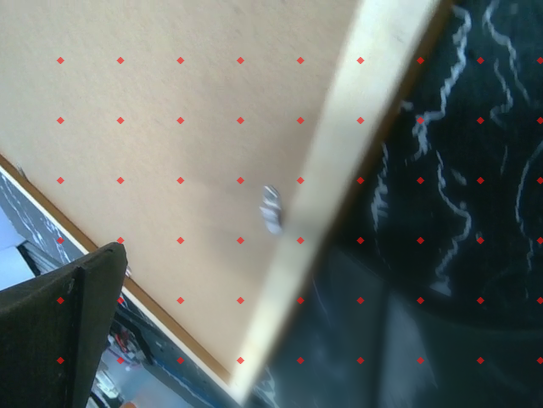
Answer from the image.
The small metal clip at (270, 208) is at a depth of 6 in.
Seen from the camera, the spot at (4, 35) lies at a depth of 9 in.
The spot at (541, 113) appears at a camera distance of 4 in.
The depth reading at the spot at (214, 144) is 6 in.
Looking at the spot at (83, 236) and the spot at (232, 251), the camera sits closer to the spot at (232, 251).
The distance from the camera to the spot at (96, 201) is 11 in.
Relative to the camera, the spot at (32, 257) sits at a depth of 27 in.
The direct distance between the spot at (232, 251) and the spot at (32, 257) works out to 26 in.
